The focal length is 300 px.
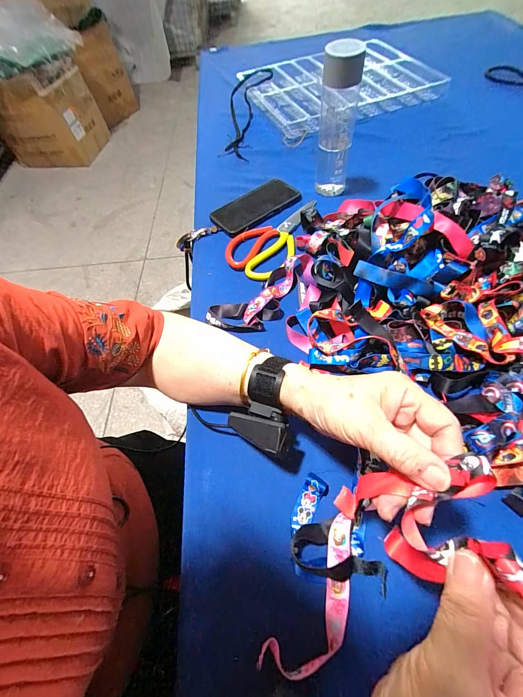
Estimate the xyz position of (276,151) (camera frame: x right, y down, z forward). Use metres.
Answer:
(0.034, -0.439, 0.671)

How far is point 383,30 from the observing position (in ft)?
3.387

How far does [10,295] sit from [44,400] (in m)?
0.088

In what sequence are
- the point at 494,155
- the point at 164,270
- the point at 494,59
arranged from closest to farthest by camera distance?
the point at 494,155, the point at 494,59, the point at 164,270

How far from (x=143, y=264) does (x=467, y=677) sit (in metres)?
1.741

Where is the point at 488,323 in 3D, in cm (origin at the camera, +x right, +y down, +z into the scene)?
(26.7, -3.0, 35.3)

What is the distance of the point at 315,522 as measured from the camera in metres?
0.299

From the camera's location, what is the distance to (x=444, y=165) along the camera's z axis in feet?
1.971

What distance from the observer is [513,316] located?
0.356 metres

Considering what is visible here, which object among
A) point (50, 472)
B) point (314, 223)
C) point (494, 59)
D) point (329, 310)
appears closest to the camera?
point (50, 472)

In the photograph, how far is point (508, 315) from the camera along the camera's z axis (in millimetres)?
359

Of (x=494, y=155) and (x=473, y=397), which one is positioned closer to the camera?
(x=473, y=397)

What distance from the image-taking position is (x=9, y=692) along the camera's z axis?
171mm

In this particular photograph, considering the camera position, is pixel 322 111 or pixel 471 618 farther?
pixel 322 111

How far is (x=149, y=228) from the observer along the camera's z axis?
1772 millimetres

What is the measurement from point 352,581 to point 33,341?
0.350m

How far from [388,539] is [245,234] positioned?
0.461 m

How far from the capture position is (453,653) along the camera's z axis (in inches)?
5.96

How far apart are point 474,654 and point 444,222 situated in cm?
39.5

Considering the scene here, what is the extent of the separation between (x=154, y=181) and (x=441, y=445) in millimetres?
2375

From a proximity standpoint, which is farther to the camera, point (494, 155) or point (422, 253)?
point (494, 155)

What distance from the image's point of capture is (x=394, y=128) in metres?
0.690

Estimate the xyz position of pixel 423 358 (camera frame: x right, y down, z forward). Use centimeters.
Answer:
(18.7, 1.2, 34.7)
